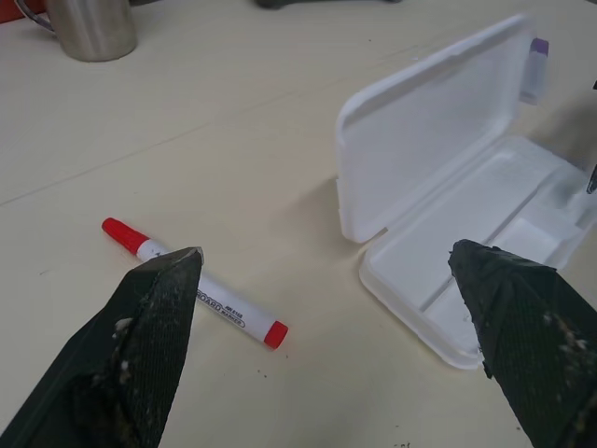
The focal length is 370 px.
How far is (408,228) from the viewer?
245mm

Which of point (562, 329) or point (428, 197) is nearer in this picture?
point (562, 329)

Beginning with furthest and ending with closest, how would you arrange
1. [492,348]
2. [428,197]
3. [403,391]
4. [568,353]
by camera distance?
[428,197]
[403,391]
[492,348]
[568,353]

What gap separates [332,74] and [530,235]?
230 millimetres

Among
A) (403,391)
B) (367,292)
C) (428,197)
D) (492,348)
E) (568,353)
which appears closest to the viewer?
(568,353)

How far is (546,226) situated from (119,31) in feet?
1.314

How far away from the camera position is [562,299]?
0.067 metres

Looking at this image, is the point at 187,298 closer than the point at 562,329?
No

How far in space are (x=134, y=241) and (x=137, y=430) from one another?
0.174 metres

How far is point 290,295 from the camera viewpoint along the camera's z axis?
216mm

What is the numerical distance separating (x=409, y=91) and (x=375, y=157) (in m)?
0.038

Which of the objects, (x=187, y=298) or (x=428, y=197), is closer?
(x=187, y=298)

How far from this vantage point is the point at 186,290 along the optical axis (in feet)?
0.294

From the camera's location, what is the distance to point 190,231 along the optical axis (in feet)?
0.787

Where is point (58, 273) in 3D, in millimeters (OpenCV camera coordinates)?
(-142, 28, 216)

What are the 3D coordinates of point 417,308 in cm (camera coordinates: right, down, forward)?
(7.0, 4.8, 21.4)

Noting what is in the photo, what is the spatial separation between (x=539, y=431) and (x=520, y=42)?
274 mm

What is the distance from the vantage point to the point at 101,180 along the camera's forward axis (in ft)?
0.858

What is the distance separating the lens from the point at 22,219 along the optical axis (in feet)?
0.779

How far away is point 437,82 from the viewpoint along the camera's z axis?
0.208m

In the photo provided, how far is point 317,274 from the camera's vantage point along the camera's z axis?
225mm

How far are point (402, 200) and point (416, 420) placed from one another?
12.9 centimetres

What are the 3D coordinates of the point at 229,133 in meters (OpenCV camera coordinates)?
(-0.055, -0.075, 0.300)
